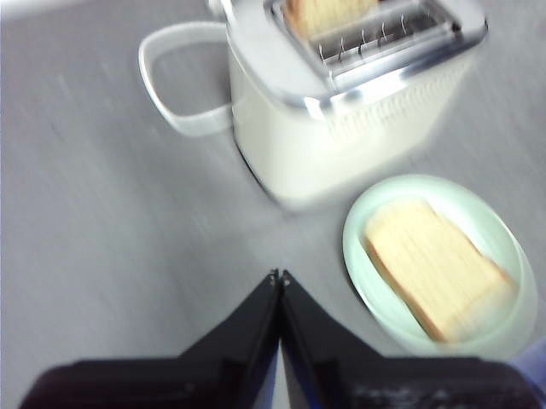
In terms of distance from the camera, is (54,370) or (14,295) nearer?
(54,370)

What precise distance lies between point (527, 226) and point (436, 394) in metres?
0.52

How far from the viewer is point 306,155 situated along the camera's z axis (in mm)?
381

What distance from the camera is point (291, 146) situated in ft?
1.23

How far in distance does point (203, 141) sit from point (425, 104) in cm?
28.9

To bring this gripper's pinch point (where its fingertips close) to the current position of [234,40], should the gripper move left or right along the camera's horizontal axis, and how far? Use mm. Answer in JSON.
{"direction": "left", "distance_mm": 43}

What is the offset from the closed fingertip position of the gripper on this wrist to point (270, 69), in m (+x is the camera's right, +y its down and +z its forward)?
(-0.007, -0.149, 0.215)

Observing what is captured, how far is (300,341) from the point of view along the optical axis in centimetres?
8.5

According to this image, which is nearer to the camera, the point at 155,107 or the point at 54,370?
the point at 54,370

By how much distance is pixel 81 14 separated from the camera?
0.66 metres

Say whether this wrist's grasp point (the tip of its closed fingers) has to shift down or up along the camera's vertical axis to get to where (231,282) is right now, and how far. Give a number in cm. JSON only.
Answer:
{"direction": "down", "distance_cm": 6.1}

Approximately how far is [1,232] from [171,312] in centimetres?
22.8

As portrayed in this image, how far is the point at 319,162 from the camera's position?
0.40 meters

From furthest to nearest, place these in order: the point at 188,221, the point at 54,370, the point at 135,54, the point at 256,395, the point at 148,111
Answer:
the point at 135,54 > the point at 148,111 > the point at 188,221 > the point at 256,395 > the point at 54,370

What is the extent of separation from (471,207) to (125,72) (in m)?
0.53

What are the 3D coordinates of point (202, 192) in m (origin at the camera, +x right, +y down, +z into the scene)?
(-0.098, -0.017, 0.496)

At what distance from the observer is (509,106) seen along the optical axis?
0.59 meters

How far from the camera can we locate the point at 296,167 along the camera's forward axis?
40.0 cm

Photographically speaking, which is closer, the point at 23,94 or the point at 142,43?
the point at 23,94

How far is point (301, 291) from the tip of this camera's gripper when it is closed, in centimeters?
2.3

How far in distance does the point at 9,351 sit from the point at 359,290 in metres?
0.37

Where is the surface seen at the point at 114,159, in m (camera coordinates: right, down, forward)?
(-0.218, -0.060, 0.515)

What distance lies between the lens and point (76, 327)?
15.98 inches

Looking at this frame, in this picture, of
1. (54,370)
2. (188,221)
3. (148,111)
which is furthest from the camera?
(148,111)

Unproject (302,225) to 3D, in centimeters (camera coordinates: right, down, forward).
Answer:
(2.9, 2.5, 47.6)

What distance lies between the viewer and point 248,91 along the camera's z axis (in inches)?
14.92

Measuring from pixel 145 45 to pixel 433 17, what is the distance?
424 millimetres
